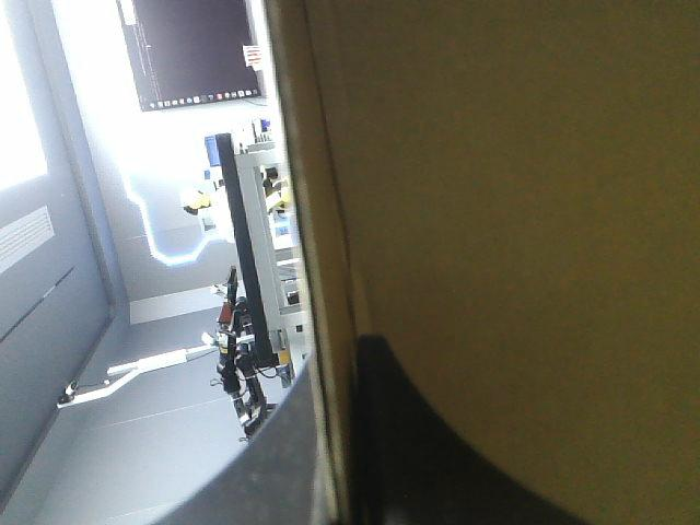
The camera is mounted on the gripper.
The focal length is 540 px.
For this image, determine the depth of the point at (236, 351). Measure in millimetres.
about 2101 millimetres
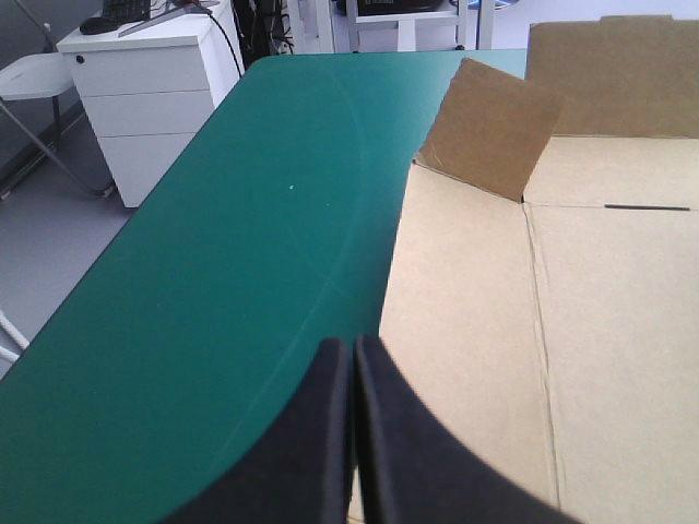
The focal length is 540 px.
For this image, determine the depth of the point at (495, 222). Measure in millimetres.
about 420 millimetres
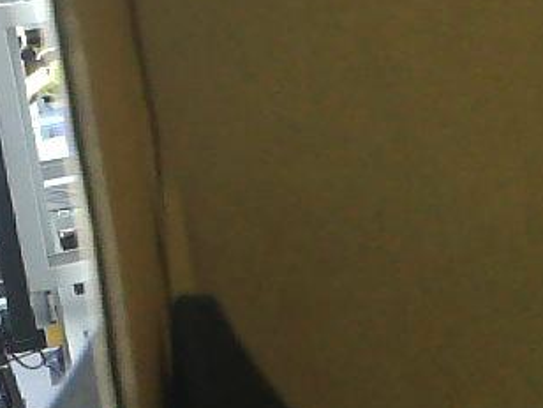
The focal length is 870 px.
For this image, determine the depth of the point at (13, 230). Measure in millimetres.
about 1899 millimetres
